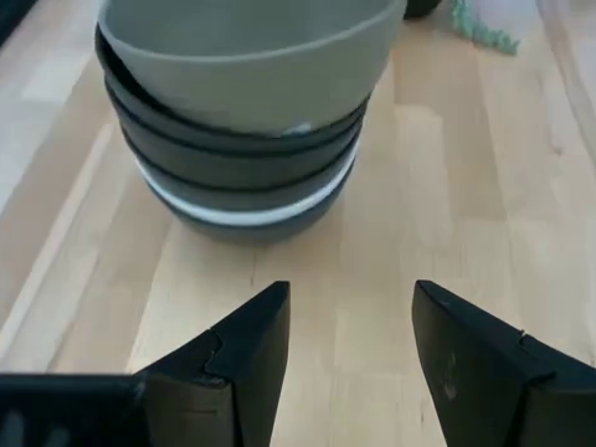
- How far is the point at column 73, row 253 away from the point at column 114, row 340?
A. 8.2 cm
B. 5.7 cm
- A
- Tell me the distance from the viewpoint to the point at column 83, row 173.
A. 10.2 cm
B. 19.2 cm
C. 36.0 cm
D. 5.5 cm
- C
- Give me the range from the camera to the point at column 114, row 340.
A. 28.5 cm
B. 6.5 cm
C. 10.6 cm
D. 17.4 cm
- A
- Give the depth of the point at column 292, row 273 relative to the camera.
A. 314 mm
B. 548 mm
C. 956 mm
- A
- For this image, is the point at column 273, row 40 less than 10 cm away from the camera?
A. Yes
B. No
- B
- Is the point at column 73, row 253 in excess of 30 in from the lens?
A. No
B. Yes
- A
